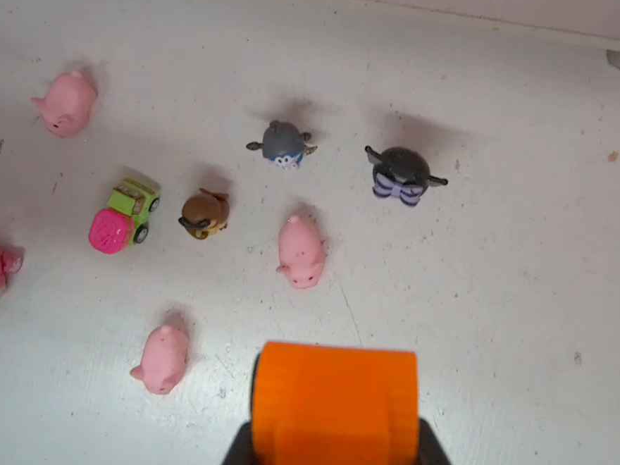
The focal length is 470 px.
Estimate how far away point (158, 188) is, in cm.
37.2
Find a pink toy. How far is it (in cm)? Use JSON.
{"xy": [65, 106], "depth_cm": 36.0}
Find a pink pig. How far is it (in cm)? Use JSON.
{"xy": [300, 241], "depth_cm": 33.5}
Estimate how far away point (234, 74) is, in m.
0.37
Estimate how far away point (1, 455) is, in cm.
36.9
